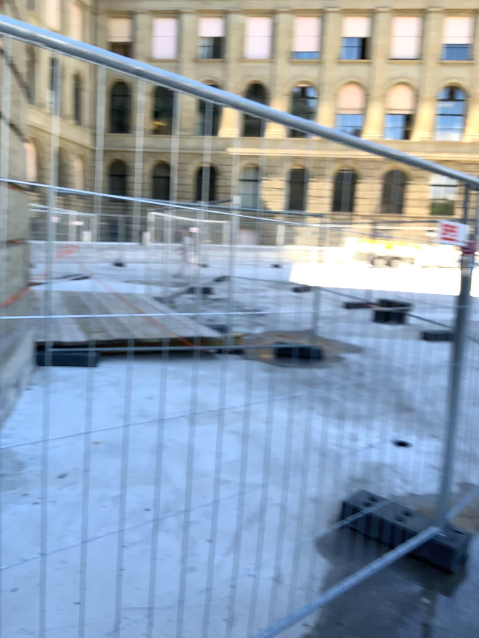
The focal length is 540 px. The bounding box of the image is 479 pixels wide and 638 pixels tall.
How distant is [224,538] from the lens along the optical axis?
9.44ft

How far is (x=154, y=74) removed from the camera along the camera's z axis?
134 centimetres

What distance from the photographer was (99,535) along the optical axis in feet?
9.26

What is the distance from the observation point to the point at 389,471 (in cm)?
377

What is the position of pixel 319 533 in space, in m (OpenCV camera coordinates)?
(0.44, 1.21, 3.01)

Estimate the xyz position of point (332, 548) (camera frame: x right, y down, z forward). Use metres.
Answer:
(0.49, 1.24, 2.89)

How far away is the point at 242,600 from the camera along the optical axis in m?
2.44

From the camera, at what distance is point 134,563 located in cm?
262

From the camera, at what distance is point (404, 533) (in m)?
2.96

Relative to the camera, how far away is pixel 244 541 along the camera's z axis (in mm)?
2871

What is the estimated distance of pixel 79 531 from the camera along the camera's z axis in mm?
2861

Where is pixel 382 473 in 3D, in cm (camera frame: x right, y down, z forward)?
(98, 109, 373)

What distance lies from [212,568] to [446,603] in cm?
111

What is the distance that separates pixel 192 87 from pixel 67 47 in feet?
1.02
